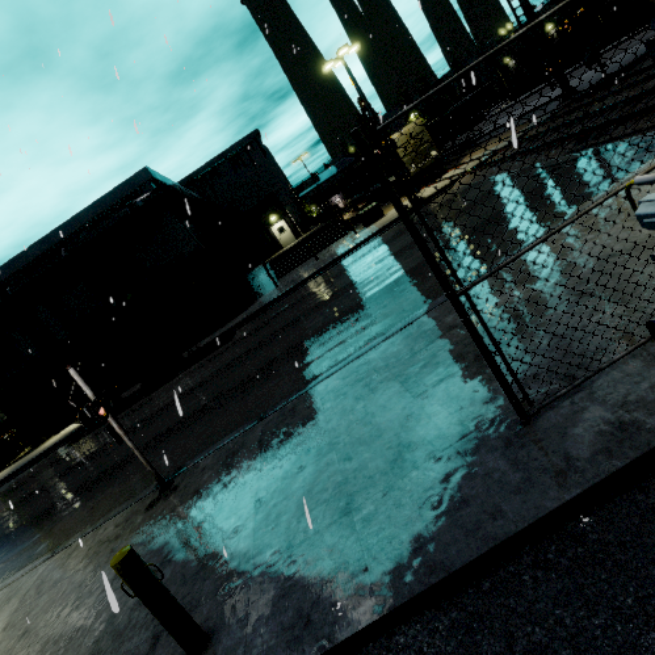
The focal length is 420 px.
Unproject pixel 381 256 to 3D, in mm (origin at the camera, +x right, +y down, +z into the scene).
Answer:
(2171, -2963, 17374)

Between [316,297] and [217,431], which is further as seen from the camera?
[316,297]

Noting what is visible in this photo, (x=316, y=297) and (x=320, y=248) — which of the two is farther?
(x=320, y=248)

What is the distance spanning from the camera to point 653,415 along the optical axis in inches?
137

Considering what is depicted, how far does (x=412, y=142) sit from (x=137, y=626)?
2989 centimetres

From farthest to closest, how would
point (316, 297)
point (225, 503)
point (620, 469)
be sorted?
1. point (316, 297)
2. point (225, 503)
3. point (620, 469)

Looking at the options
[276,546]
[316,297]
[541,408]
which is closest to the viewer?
[541,408]

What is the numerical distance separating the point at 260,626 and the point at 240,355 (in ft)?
42.6

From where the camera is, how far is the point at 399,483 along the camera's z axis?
4409 millimetres

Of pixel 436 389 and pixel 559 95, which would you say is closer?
pixel 436 389

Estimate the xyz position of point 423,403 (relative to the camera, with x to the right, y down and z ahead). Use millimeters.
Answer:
(1192, 947, 5450)

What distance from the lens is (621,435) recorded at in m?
3.47

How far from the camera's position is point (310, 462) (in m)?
5.76

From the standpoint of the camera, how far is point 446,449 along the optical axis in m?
4.46

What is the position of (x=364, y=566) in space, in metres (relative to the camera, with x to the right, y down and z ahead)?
(0.30, 2.05, 3.76)

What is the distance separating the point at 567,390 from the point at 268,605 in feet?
11.3

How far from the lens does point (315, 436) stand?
20.8 feet

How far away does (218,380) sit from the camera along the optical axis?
1480 centimetres

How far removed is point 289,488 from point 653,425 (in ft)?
12.7

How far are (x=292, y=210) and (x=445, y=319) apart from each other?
35.0 m

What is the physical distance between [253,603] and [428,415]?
2.69 meters

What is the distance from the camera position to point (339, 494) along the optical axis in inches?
190

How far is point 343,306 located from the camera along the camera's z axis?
1363 cm
